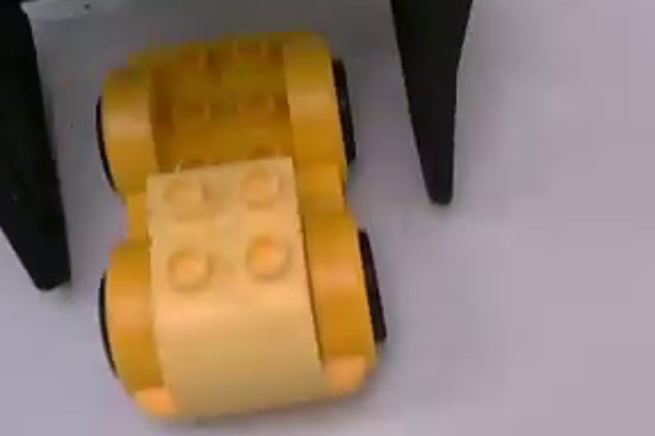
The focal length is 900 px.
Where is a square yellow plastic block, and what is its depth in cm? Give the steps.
Position in the image: (236, 343)
Edges: (211, 168), (249, 409)
Size in pixels = sqrt((249 - 211)**2 + (409 - 168)**2) = 244 px
True size ~ 5.2 cm
Depth = focal length * true size / size in pixels = 900 * 5.2 / 244 = 19.2 cm
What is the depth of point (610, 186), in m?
0.234
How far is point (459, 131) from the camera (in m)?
0.241
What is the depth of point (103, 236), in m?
0.229
